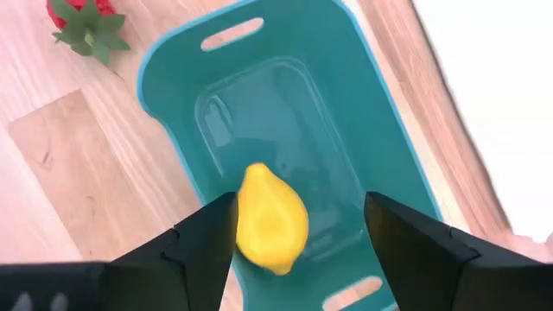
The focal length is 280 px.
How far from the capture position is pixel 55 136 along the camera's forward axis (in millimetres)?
170

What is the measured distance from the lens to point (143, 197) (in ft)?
0.574

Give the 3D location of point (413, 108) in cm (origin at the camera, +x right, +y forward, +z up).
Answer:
(9.3, 19.2, 3.4)

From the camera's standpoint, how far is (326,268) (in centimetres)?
17.7

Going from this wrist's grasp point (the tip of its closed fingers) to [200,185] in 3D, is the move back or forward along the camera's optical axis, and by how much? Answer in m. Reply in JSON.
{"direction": "forward", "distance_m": 0.036}

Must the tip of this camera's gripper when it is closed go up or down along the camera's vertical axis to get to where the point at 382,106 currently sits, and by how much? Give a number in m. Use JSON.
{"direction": "up", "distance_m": 0.045}

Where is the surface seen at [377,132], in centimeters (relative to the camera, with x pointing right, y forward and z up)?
(5.3, 15.1, 1.4)

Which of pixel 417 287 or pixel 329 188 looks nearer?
pixel 417 287

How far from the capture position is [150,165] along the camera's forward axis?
6.90 inches

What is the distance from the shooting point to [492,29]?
19.3cm

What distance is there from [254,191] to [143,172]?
3.15 inches

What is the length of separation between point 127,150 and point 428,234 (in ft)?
0.557

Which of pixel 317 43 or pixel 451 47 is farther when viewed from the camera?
pixel 451 47

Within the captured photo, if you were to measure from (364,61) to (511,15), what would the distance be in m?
0.146

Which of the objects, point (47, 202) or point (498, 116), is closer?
point (47, 202)

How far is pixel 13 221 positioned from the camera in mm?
168

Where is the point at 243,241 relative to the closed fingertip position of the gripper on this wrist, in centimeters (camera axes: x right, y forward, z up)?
(-2.8, 3.1, -2.3)

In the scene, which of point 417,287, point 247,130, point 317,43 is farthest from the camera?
point 247,130

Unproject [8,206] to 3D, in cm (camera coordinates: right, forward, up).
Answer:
(-16.3, 16.7, -2.9)

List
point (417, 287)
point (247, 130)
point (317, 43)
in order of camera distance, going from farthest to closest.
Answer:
point (247, 130), point (317, 43), point (417, 287)

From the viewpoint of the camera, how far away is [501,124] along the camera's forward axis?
19.4cm

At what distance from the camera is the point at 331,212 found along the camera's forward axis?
0.605 feet

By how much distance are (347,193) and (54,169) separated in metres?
0.185

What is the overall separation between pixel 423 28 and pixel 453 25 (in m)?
0.019

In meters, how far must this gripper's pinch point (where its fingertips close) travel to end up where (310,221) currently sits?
0.078

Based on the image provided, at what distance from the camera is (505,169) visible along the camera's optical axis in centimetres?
19.4

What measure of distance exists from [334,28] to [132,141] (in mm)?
136
